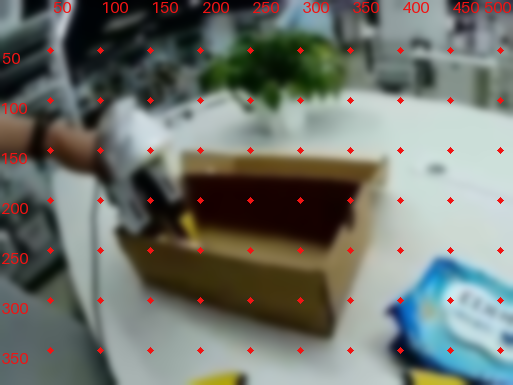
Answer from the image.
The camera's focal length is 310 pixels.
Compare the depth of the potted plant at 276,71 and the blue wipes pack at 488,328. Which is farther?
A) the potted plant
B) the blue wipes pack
A
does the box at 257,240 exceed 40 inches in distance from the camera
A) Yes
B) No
B
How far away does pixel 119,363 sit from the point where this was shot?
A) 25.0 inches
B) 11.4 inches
B
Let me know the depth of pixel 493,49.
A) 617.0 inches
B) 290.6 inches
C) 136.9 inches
C
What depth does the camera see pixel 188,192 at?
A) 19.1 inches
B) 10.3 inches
A
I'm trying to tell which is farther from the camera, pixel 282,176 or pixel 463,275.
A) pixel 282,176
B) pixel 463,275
A
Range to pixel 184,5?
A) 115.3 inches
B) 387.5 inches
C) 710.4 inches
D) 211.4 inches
D
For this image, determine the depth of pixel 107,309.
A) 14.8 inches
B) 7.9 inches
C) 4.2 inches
A
